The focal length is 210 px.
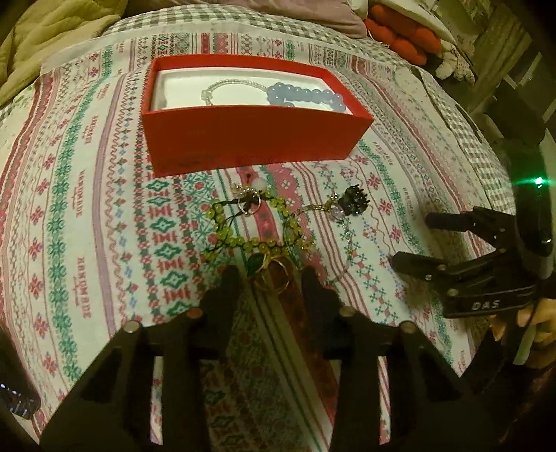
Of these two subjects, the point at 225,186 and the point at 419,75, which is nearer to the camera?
the point at 225,186

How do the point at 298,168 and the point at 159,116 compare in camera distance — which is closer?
the point at 159,116

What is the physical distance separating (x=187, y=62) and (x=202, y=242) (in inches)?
6.06

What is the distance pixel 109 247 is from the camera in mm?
107

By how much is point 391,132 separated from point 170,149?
292 millimetres

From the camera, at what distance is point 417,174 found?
0.23 meters

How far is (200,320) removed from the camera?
0.220 feet

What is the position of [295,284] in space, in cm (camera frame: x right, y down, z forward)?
(1.7, 4.2, 13.2)

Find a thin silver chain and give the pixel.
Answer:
(350, 246)

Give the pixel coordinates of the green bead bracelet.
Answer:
(250, 226)

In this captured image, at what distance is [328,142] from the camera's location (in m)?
0.17

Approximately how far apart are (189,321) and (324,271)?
0.341ft

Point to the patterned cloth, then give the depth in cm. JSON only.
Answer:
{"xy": [87, 209], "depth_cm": 11.1}

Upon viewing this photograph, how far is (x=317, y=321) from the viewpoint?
7.1cm

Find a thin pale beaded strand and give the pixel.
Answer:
[222,87]

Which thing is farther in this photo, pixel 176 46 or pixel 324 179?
pixel 176 46

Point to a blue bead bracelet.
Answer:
(306,96)

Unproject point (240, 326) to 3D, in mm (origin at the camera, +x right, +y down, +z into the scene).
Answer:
(-16, 61, 111)

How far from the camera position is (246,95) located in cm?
15.4

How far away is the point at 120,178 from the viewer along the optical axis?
12.6cm

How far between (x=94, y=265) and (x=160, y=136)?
0.09 meters

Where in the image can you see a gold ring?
(278, 275)

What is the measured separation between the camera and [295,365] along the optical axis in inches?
4.22
